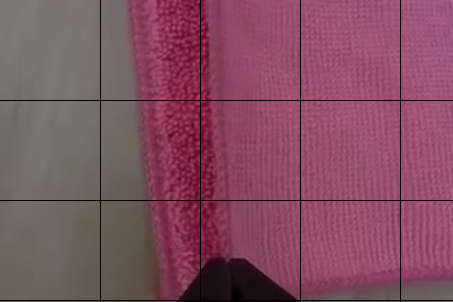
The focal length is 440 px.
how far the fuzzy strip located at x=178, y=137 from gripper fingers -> roughly 0.042m
